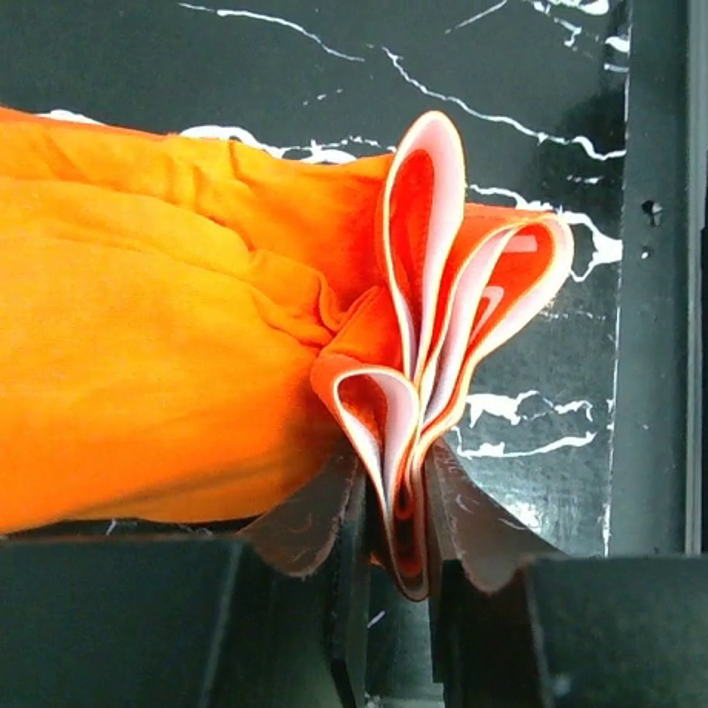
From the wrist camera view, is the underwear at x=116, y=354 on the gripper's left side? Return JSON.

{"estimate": true}

